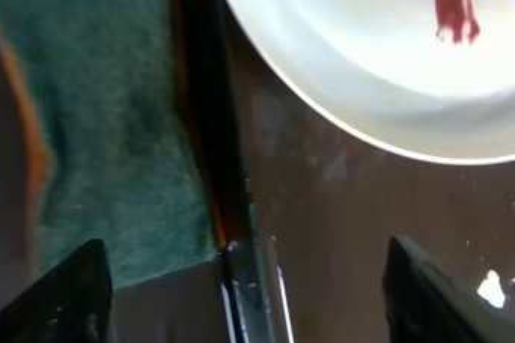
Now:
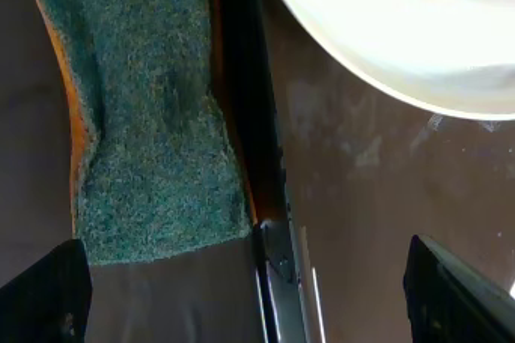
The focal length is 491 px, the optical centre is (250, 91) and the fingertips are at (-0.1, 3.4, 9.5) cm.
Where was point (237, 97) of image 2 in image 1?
[201, 113]
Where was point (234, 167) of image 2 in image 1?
[199, 189]
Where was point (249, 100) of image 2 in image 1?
[214, 118]
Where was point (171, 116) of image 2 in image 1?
[133, 139]
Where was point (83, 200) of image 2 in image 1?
[41, 228]
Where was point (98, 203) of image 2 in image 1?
[58, 231]
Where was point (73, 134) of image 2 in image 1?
[28, 159]
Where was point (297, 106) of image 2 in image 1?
[262, 119]
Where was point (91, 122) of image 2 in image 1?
[49, 147]
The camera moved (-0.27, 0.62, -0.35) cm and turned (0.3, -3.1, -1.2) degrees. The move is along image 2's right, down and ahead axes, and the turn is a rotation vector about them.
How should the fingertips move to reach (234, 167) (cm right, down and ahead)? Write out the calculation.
In image 1: (199, 189)
Lens distortion: small
With the camera's turn undone = (199, 189) rotated by (-0.3, 3.1, 1.2) degrees = (224, 190)
Parallax in y = 190 - 167 = 23 px
Pixels from centre = 190 - 91 = 99 px
Depth = (focal length · move down - pixels from centre · move ahead) / parallax = (491 · 0.62 - 99 · (-0.35)) / 23 = (304.42 - (-34.65)) / 23 = 339.07 / 23 = 14.7 cm
Right of the camera = (x - centre x) · depth / focal length = (234 - 250) · 14.7 / 491 = -0.5 cm
Down from the camera = (y - centre y) · depth / focal length = (167 - 91) · 14.7 / 491 = 2.3 cm
From the fingertips = (right, down, depth) - fingertips = (-0.5, 2.3, 14.7) - (-0.1, 3.4, 9.5) = (-0.4, -1.1, 5.2) cm
Would the fingertips close on that exact spot? no
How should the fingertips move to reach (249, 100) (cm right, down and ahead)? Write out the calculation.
In image 1: (214, 118)
Lens distortion: small
With the camera's turn undone = (214, 118) rotated by (-0.3, 3.1, 1.2) degrees = (240, 120)
Parallax in y = 120 - 100 = 20 px
Pixels from centre = 120 - 91 = 29 px
Depth = (focal length · move down - pixels from centre · move ahead) / parallax = (491 · 0.62 - 29 · (-0.35)) / 20 = (304.42 - (-10.15)) / 20 = 314.57 / 20 = 15.7 cm
Right of the camera = (x - centre x) · depth / focal length = (249 - 250) · 15.7 / 491 = 0.0 cm
Down from the camera = (y - centre y) · depth / focal length = (100 - 91) · 15.7 / 491 = 0.3 cm
From the fingertips = (right, down, depth) - fingertips = (0.0, 0.3, 15.7) - (-0.1, 3.4, 9.5) = (0.1, -3.1, 6.2) cm
Would the fingertips close on that exact spot? no
